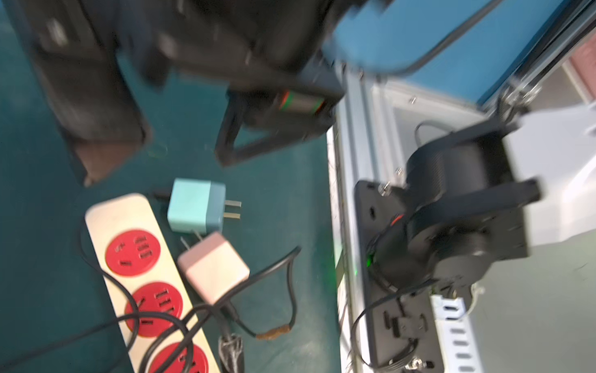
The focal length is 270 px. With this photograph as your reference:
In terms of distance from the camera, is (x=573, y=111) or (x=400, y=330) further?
(x=400, y=330)

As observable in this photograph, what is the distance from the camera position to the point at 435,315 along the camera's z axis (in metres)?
0.26

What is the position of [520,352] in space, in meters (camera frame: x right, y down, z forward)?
(0.229, 0.159, 0.266)

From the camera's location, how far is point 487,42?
410 mm

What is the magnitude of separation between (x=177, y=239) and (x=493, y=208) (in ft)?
0.76

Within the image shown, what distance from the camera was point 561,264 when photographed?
1.122 feet

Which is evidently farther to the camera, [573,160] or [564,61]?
[564,61]

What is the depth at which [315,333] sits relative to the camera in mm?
226

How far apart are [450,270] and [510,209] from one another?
5.5cm

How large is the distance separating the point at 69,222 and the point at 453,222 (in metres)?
0.28

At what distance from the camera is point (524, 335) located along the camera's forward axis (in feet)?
0.91

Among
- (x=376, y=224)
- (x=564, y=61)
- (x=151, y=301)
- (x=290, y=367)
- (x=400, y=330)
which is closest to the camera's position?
(x=151, y=301)

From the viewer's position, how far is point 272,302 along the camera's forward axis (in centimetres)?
22.9

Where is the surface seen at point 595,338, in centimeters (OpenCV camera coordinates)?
(34.3, 16.3, 29.9)

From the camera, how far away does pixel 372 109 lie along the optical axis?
1.295ft

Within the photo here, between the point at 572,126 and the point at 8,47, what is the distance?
1.544 ft

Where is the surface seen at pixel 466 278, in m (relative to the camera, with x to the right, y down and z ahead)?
(0.121, 0.062, 0.190)

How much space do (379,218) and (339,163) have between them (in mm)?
79

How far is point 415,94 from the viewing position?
0.44 meters

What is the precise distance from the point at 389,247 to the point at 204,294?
0.16 metres

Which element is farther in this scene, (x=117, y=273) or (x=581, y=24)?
(x=581, y=24)

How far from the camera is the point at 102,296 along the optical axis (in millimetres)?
199

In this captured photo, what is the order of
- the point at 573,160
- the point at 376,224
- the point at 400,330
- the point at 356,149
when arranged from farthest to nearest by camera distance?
the point at 356,149, the point at 376,224, the point at 400,330, the point at 573,160
